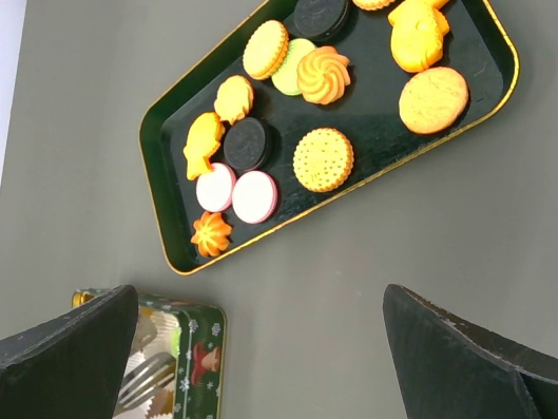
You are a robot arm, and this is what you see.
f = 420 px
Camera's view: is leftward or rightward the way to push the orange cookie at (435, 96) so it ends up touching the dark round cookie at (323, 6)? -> Leftward.
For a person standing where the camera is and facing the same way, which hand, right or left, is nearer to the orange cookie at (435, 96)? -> Right.
